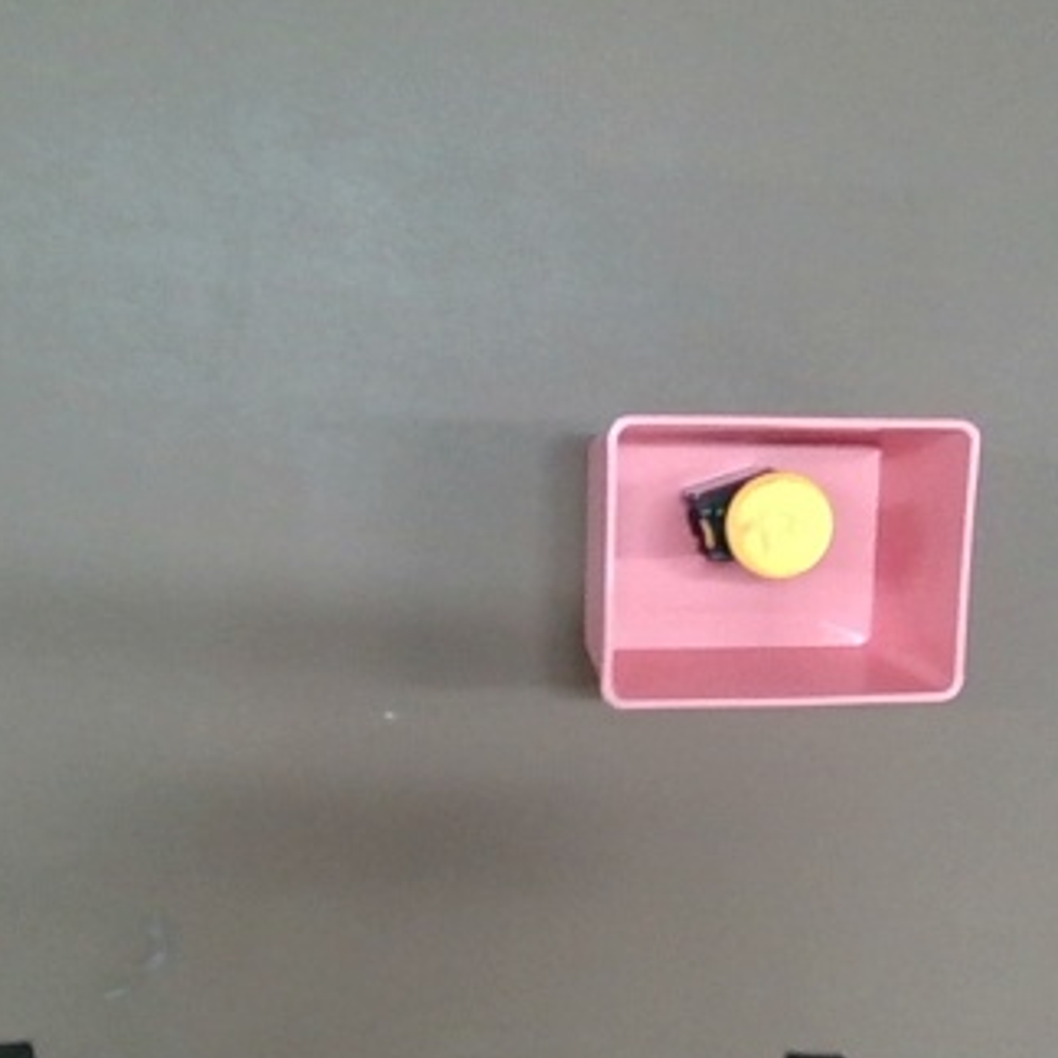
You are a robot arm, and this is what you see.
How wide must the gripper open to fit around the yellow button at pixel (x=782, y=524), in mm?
39 mm
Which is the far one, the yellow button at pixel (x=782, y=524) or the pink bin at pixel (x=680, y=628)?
the pink bin
